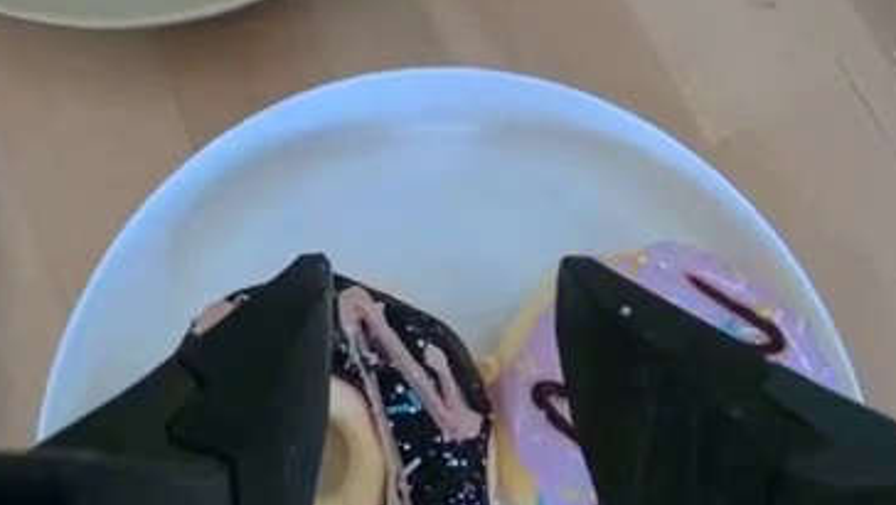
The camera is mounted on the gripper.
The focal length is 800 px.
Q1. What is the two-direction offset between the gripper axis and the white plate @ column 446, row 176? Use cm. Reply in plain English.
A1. The alignment correction needed for the white plate @ column 446, row 176 in the gripper frame is 1.4cm right and 2.2cm down.

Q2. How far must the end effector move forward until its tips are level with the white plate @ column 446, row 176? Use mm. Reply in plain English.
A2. The forward distance from the fingertips along the gripper's axis to the white plate @ column 446, row 176 is 112mm.

